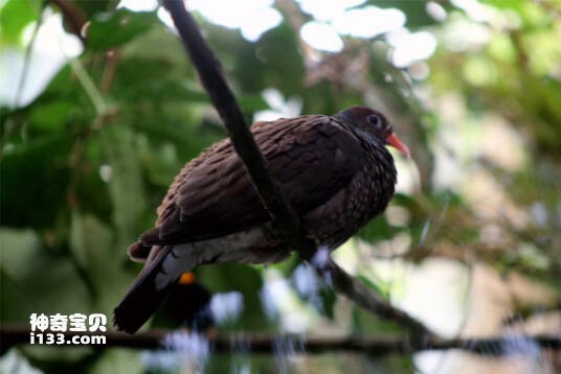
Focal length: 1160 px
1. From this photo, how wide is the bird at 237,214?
I'd put it at 11 cm.
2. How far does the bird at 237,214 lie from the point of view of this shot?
Its depth is about 98 cm.
